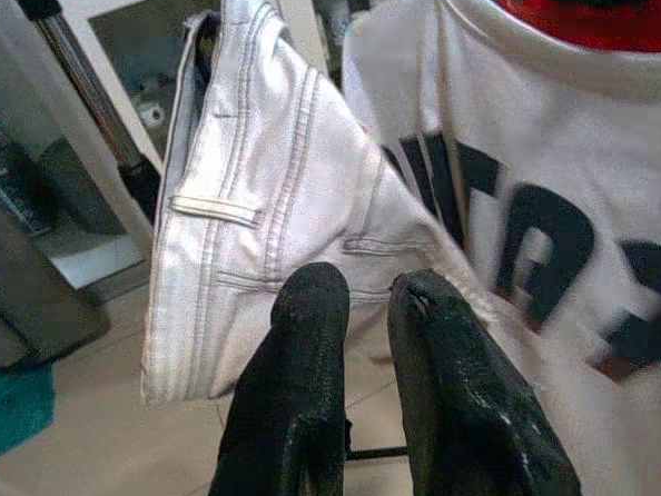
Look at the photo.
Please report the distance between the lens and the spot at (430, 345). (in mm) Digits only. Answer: 71
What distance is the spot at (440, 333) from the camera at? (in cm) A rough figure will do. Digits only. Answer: 7
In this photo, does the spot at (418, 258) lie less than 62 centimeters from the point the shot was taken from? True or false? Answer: true
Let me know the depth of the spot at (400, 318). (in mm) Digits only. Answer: 86
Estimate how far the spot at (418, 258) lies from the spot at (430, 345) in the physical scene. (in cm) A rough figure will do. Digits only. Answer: 20
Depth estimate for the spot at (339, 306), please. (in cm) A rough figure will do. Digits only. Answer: 8
